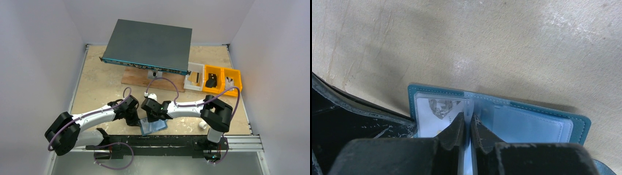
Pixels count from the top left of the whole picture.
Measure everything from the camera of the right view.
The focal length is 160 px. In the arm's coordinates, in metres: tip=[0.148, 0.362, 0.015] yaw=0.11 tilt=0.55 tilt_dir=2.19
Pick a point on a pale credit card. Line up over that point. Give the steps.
Pale credit card: at (434, 111)
Spot straight below the gripper: (469, 114)
Error right in the picture ≈ -0.034 m
Error up in the picture ≈ 0.003 m
Picture right, in the arm's axes = (cos(yaw), sin(yaw)) = (cos(0.11), sin(0.11)) = (0.994, 0.110)
Picture up, in the arm's axes = (-sin(yaw), cos(yaw)) = (-0.110, 0.994)
Move = error right × picture right + error up × picture up = -0.034 × (0.994, 0.110) + 0.003 × (-0.110, 0.994) = (-0.034, -0.001) m
Target = tip + move = (0.148, 0.362) + (-0.034, -0.001) = (0.114, 0.361) m
Distance to move = √((-0.034)² + (-0.001)²) = 0.034 m
Already lined up (within 0.02 m)? 0.034 ≥ 0.02, so no
